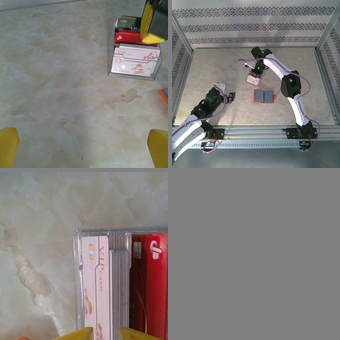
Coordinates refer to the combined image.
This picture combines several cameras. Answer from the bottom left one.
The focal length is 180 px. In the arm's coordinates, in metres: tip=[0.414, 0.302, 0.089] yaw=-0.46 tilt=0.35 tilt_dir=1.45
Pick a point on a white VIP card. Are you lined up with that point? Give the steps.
White VIP card: pixel (98, 294)
Spot straight below the gripper: (110, 318)
Gap right in the image ≈ -0.010 m
Gap up in the image ≈ 0.013 m
Image right, in the arm's axes = (cos(yaw), sin(yaw)) = (cos(-0.46), sin(-0.46)) = (0.896, -0.444)
Image up, in the arm's axes = (-sin(yaw), cos(yaw)) = (0.444, 0.896)
Move = gap right × image right + gap up × image up = -0.010 × (0.896, -0.444) + 0.013 × (0.444, 0.896) = (-0.003, 0.016) m
Goal = tip + move = (0.414, 0.302) + (-0.003, 0.016) = (0.411, 0.318) m
Length of the move = √((-0.003)² + 0.016²) = 0.016 m
Lined up (within 0.02 m)? 0.016 < 0.02, so yes
